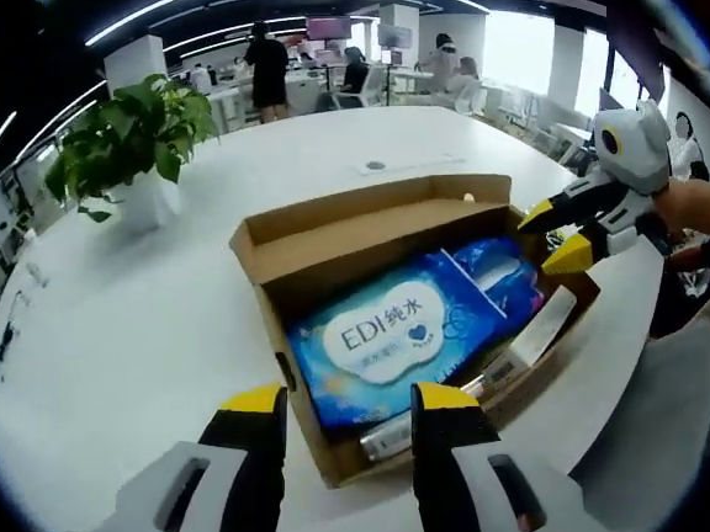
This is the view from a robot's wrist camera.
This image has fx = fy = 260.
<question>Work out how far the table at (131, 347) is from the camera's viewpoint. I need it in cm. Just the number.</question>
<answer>23.1</answer>
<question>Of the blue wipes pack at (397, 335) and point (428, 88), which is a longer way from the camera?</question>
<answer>point (428, 88)</answer>
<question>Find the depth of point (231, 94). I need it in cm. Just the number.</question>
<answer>227.4</answer>
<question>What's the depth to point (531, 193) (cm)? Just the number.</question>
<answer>47.5</answer>
